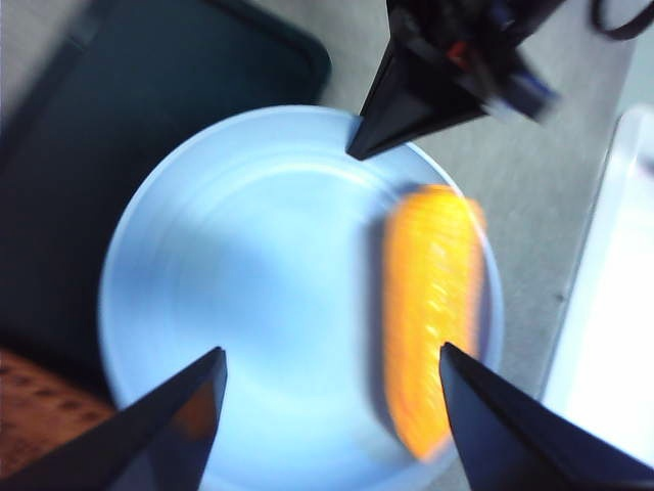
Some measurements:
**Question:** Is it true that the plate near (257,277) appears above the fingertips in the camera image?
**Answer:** Yes.

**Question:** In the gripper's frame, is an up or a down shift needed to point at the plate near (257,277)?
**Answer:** Move down.

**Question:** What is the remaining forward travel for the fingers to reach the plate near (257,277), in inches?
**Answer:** Estimated 4.5in.

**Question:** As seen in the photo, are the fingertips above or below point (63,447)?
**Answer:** The fingertips appear above point (63,447) in the photo.

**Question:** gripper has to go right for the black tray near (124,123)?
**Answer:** No

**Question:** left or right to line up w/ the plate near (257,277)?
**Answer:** Left, no doubt.

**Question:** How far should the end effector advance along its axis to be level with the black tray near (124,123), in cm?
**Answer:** 20.1cm from the fingertips.

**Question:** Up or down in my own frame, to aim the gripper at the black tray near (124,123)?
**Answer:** Go up.

